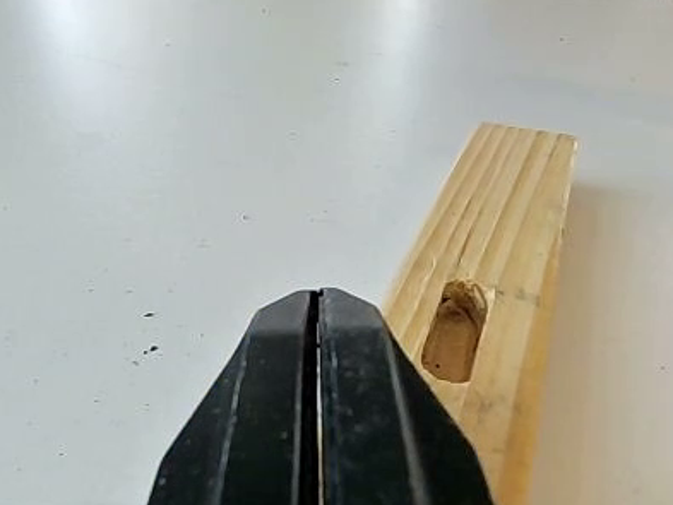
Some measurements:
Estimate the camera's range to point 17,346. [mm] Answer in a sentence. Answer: The camera sees point 17,346 at a depth of 121 mm.
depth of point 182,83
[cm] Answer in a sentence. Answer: Relative to the camera, point 182,83 sits at a depth of 24.0 cm.
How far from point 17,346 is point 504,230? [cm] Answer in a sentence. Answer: Point 504,230 and point 17,346 sit about 12.9 cm from each other.
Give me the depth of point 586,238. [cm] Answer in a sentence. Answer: Looking through the camera, point 586,238 is about 18.2 cm away.
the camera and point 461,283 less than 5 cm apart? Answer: nope
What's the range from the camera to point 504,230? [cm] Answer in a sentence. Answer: Measured from the camera, point 504,230 is 14.6 cm away.
